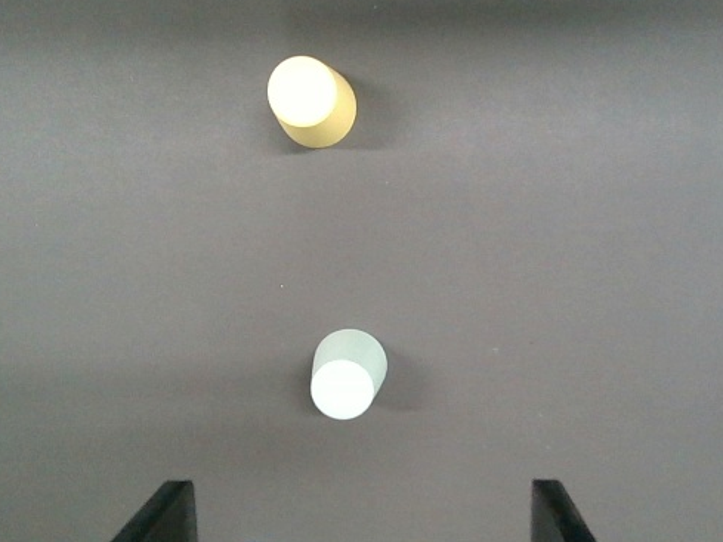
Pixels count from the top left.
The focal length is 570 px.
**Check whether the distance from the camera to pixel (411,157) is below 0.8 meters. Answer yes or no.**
yes

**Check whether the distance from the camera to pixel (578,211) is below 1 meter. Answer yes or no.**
yes

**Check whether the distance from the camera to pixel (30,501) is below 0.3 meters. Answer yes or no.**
no

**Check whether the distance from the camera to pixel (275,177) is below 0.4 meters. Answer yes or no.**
no

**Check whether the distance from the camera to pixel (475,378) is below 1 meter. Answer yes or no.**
yes

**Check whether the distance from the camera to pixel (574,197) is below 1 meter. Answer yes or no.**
yes

